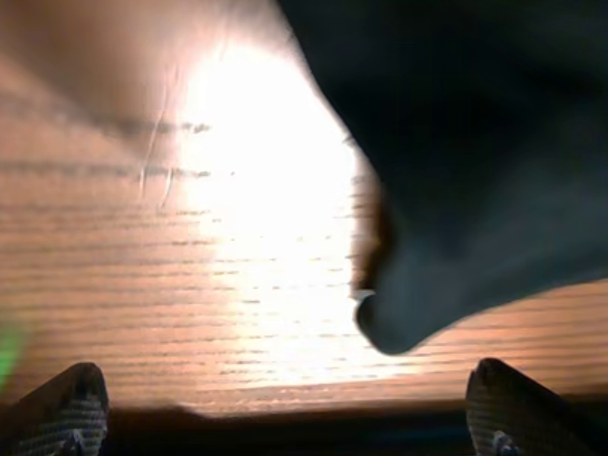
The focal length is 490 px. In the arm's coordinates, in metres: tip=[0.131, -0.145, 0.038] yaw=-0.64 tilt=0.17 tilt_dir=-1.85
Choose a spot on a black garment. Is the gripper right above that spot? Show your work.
Black garment: pixel (541, 69)
Where the gripper would land: (274, 222)
Error right in the image ≈ 0.063 m
Error up in the image ≈ 0.044 m
Image right, in the arm's axes = (cos(yaw), sin(yaw)) = (cos(-0.64), sin(-0.64)) = (0.802, -0.597)
Image up, in the arm's axes = (-sin(yaw), cos(yaw)) = (0.597, 0.802)
Move = error right × image right + error up × image up = 0.063 × (0.802, -0.597) + 0.044 × (0.597, 0.802) = (0.077, -0.002) m
New position = tip + move = (0.131, -0.145) + (0.077, -0.002) = (0.208, -0.147) m
Distance to move = √(0.077² + (-0.002)²) = 0.077 m
Lined up (within 0.02 m)? 0.077 ≥ 0.02, so no
